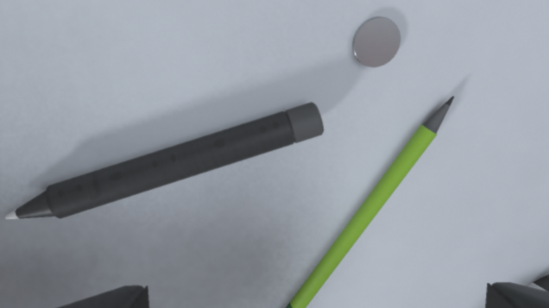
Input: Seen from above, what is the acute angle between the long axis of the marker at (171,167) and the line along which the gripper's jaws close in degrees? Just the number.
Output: 14
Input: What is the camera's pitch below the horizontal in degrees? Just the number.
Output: 62
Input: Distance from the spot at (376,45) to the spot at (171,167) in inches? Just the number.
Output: 3.5
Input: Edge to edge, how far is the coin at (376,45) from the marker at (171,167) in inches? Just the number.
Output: 0.9
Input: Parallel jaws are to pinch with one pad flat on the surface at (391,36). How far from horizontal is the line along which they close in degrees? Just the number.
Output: 90
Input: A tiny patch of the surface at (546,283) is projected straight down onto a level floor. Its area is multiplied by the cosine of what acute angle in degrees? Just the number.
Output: 55
